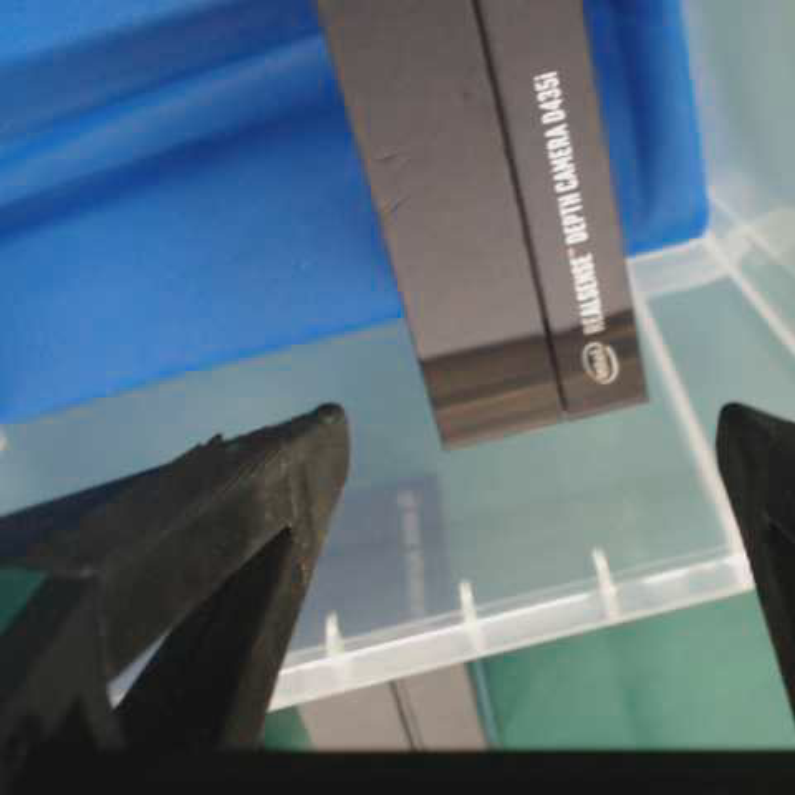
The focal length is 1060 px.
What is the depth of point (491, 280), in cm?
23.8
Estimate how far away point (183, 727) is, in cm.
12.4
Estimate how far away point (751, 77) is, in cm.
29.0
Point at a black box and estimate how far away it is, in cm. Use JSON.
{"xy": [499, 199], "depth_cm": 22.9}
